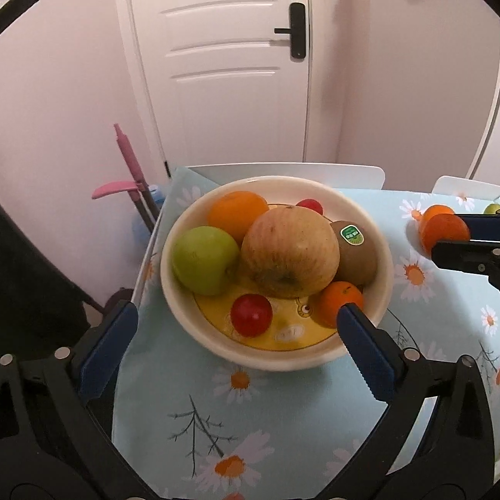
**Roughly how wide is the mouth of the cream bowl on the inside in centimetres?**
18.8

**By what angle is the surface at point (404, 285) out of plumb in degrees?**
90

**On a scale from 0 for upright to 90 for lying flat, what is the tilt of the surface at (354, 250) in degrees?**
73

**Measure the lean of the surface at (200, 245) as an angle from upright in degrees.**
82

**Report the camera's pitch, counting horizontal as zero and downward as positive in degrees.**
53

